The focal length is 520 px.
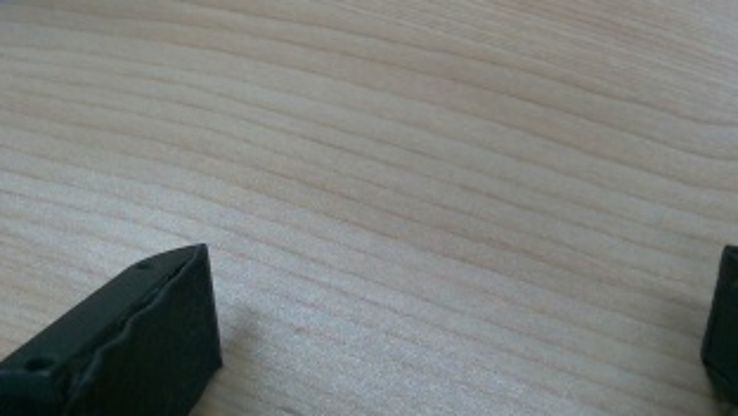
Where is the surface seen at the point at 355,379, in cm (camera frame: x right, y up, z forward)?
(-0.2, -3.1, 9.3)

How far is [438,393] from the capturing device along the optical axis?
0.091 metres

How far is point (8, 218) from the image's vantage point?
11.7 cm

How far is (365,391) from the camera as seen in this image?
0.302 feet

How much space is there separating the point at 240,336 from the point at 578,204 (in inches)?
2.91

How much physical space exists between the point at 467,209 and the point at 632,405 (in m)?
0.049

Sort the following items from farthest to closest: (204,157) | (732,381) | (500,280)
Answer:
(204,157), (500,280), (732,381)

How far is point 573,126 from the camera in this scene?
11.7 cm

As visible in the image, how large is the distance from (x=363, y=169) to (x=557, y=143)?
0.044m

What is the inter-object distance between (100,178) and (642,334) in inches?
4.67

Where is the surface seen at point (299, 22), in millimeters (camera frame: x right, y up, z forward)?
(-18, 49, 140)

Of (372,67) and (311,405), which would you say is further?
(372,67)

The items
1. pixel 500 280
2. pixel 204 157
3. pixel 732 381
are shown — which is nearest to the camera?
pixel 732 381

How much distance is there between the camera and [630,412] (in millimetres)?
86

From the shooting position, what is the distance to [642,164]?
11.0 cm

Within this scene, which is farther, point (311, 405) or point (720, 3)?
point (720, 3)

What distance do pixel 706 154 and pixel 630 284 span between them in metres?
0.039

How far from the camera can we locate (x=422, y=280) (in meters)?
0.101

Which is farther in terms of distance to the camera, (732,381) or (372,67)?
(372,67)

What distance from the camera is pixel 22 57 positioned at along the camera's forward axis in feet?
0.462

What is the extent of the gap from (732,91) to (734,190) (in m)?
0.029

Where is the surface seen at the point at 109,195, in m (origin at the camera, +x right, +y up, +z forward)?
(-0.056, 0.003, 0.118)

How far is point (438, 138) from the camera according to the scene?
118mm
